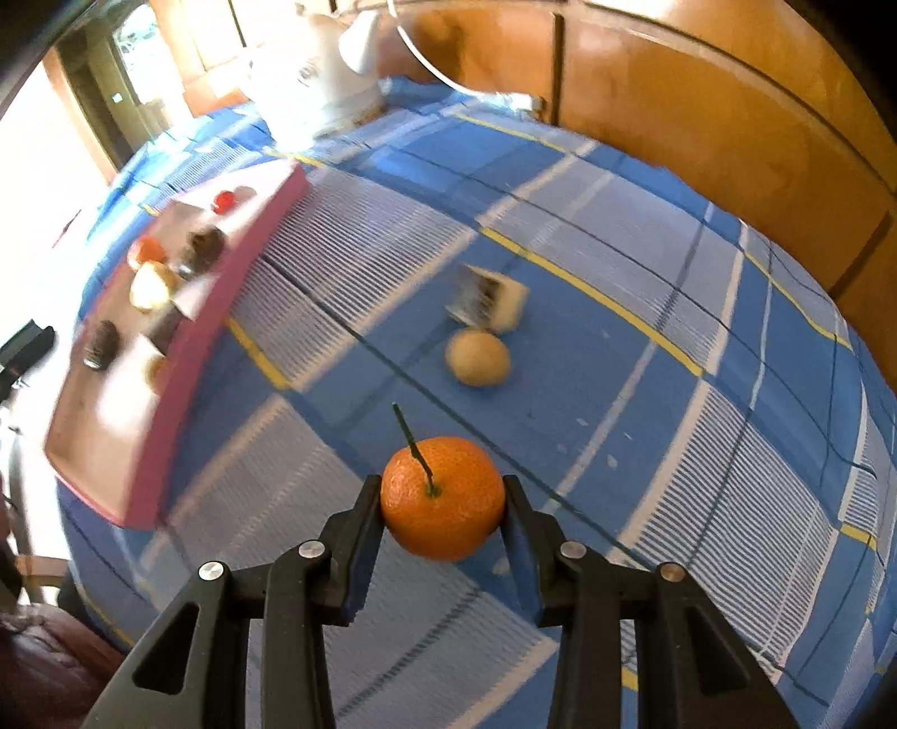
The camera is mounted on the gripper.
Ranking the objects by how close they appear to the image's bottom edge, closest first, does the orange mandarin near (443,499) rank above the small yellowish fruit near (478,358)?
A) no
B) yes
B)

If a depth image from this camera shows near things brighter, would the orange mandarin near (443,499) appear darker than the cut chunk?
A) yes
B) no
B)

